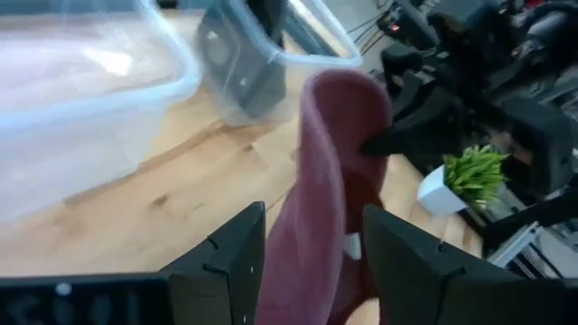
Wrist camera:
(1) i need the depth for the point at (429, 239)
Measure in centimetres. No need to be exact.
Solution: About 8 cm.
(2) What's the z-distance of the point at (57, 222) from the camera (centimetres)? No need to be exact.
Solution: Looks like 27 cm.
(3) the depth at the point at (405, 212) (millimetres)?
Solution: The depth is 558 mm.
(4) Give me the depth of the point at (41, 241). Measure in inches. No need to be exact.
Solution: Roughly 10 in.
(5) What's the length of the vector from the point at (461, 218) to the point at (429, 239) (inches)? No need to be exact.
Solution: Straight line: 27 in.
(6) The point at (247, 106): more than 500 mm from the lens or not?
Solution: no
